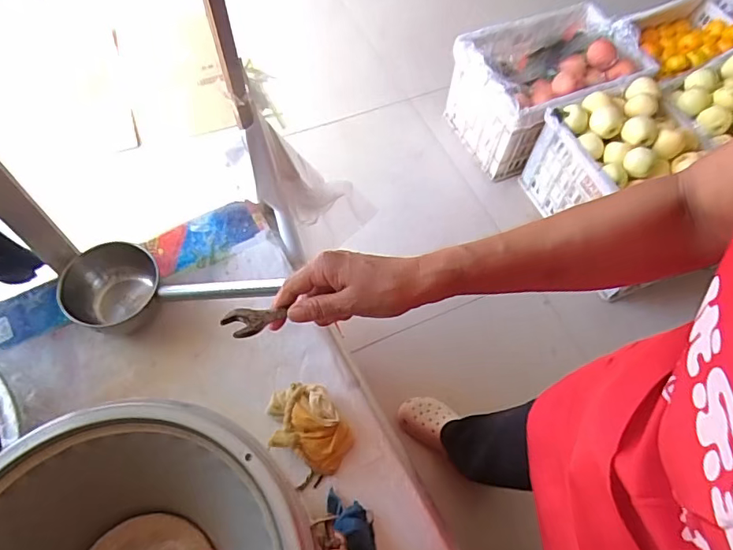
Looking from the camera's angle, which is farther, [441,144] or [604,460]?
[441,144]

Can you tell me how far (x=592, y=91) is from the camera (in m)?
1.47

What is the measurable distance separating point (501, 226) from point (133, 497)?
147.0cm

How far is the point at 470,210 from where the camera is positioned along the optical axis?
5.463 feet

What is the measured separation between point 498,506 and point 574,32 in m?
1.49

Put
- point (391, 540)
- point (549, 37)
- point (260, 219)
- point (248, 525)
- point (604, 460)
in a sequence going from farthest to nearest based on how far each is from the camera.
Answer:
point (549, 37), point (260, 219), point (391, 540), point (604, 460), point (248, 525)

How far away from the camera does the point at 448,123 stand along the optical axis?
1.72m

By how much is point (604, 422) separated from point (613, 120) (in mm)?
1200

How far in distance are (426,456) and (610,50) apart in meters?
1.36

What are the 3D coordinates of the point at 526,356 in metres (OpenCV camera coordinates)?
(0.390, 0.199, 1.220)

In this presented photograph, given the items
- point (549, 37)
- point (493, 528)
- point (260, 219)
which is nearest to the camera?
point (260, 219)

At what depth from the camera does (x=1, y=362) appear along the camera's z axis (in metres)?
0.72

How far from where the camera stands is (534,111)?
1421 mm

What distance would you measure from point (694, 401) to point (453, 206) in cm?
144.4

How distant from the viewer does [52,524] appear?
13.38 inches

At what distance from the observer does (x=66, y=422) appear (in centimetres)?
32.9

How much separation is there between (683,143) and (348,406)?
1184 mm

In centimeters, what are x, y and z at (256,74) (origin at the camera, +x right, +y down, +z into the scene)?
(-15.0, -27.4, 68.4)

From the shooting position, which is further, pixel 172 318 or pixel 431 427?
pixel 431 427

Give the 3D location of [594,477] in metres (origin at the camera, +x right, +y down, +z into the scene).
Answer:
(0.181, 0.161, 0.398)

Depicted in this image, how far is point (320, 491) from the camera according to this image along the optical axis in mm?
707

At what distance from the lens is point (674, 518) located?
32.4cm

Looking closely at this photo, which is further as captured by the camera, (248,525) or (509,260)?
(509,260)
